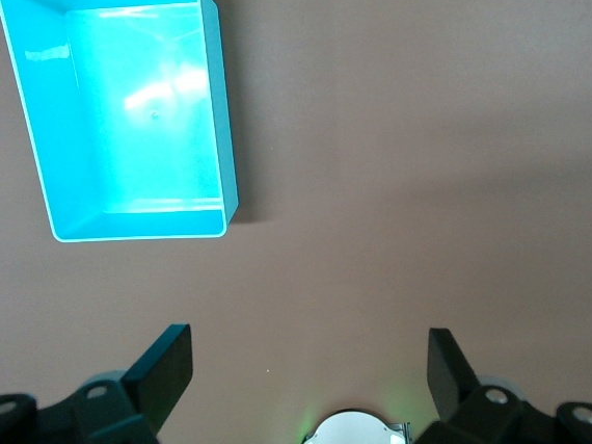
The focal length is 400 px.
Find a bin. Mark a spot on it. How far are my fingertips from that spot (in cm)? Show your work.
Where the fingertips would meet: at (310, 351), depth ≈ 16.4 cm
Bin: at (125, 101), depth ≈ 60.1 cm
Ahead = object depth - fingertip depth = 60.1 - 16.4 = 43.7 cm
Right of the fingertips ≈ -30.6 cm
Down from the fingertips ≈ -20.9 cm
Straight-line distance = √(ahead² + right² + down²) = √(43.7² + (-30.6)² + (-20.9)²) = 57.3 cm
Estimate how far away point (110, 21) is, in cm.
57.3
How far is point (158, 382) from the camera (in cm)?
12.3
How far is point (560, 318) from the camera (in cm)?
66.8
